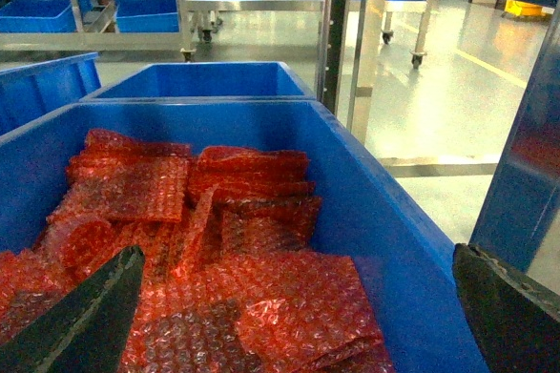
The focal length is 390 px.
Current distance from fingertips to the large blue bin at (8, 183)? A rough figure will do. Don't use digits.
Answer: thirty-six centimetres
